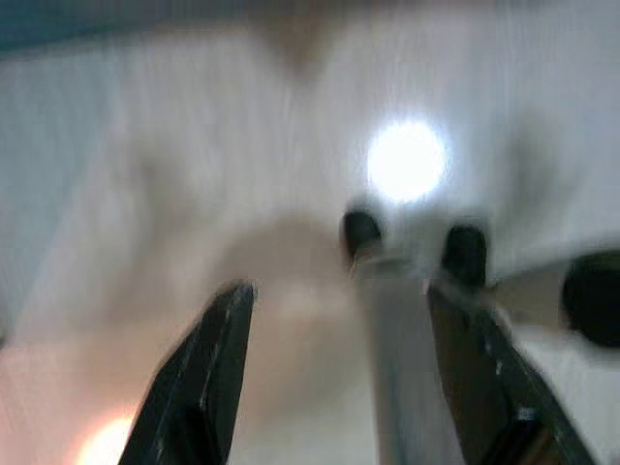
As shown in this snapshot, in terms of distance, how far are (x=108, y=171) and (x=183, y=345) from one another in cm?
64.4

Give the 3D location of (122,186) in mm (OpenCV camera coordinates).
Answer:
(-309, -73, 640)

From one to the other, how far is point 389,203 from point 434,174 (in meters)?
0.08

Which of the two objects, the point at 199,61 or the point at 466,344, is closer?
the point at 466,344

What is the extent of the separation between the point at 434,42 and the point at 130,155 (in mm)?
502

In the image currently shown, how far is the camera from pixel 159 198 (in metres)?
0.65

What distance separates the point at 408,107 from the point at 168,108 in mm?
373

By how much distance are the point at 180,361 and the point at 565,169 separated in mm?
699

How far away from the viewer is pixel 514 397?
0.228 feet

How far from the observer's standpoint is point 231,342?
0.277 ft

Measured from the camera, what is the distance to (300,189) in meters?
0.64

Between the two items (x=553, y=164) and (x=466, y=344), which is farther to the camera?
(x=553, y=164)

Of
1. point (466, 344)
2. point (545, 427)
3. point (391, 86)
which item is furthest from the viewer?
point (391, 86)

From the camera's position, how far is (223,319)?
8.6cm

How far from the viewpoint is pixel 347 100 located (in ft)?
2.00

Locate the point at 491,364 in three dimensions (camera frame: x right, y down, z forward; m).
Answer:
(0.034, 0.026, 0.076)

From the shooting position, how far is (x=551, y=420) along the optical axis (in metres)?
0.07

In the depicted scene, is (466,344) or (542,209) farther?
(542,209)

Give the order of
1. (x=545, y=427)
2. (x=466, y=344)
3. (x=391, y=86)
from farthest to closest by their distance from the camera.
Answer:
(x=391, y=86) > (x=466, y=344) > (x=545, y=427)

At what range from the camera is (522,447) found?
7.0cm

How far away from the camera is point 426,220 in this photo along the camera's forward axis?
65.4 centimetres

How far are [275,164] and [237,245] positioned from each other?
14.8 centimetres

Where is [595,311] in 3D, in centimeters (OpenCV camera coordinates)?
(23.3, 6.6, 32.5)
